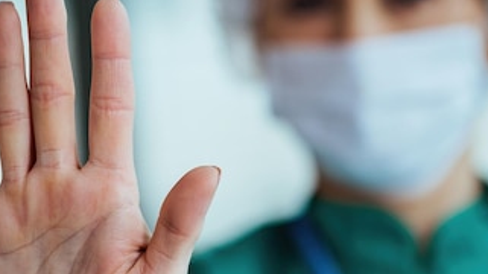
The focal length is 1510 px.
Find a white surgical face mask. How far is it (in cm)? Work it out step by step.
Position in the image: (383, 104)
Edges: (272, 108), (482, 101)
Apparent size = √((482 - 272)² + (108 - 101)²) = 210 px
True size ≈ 13.5 cm
Distance = focal length · true size / apparent size = 1510 · 13.5 / 210 = 97.1 cm
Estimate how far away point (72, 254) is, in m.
0.727
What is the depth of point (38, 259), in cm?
72.9
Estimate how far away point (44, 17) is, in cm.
71.2
